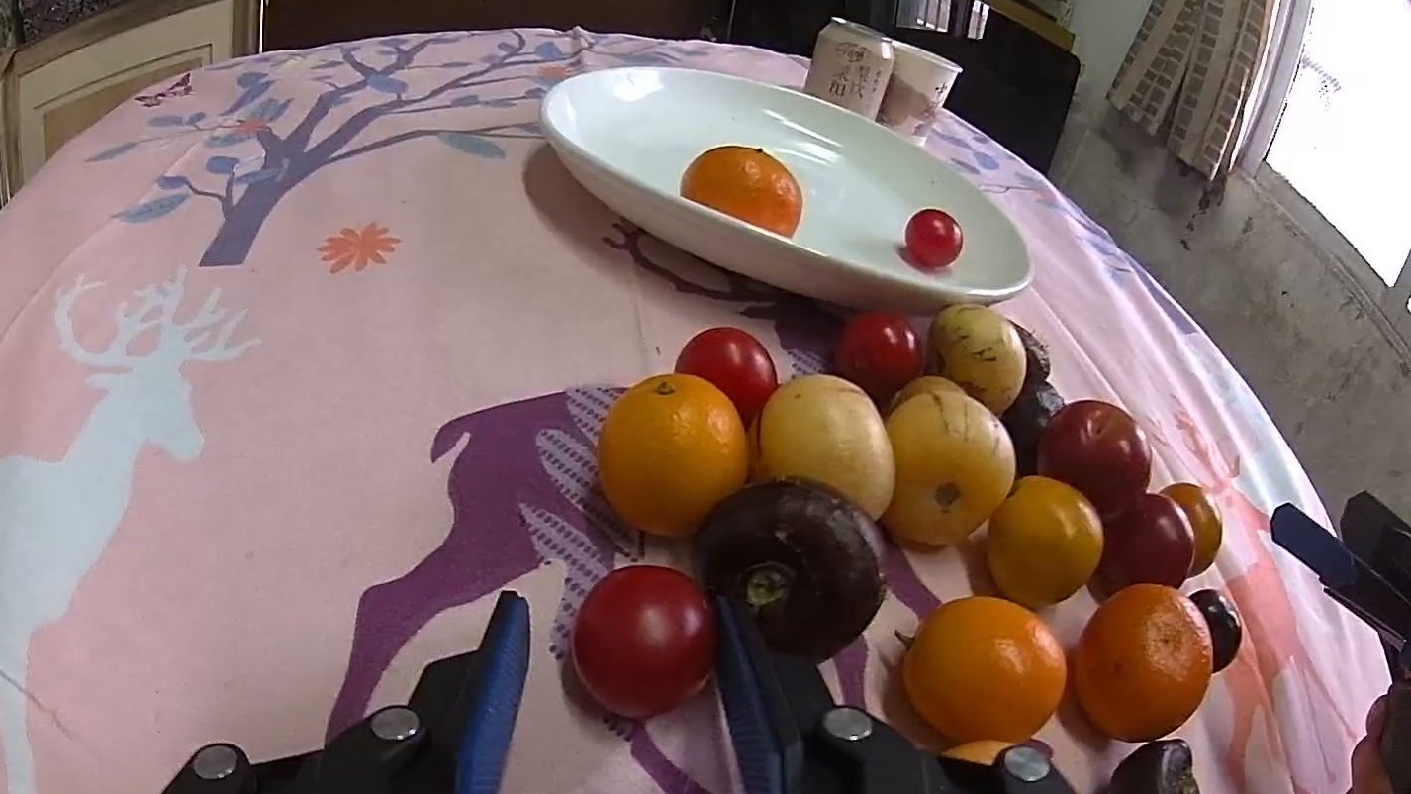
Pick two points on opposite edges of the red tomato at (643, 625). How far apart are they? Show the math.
True size: about 3.1 cm
Opposite edges: (643, 564), (643, 720)
Apparent size = 720 - 564 = 156 px
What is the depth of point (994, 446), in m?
0.135
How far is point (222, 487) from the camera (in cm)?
13.9
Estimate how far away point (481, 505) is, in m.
0.150
